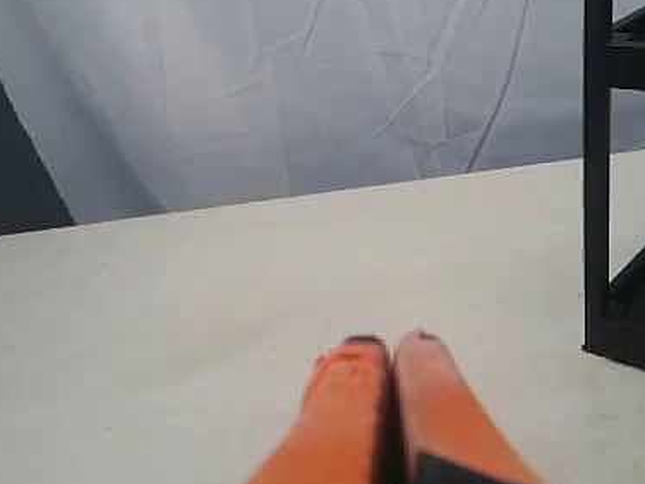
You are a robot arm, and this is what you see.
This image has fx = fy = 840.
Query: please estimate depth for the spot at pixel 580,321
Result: 50.4 cm
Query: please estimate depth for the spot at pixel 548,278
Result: 55.1 cm
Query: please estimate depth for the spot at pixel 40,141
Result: 83.1 cm
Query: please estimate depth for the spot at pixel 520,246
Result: 59.6 cm
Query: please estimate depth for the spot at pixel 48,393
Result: 51.5 cm
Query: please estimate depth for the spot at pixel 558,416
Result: 43.4 cm
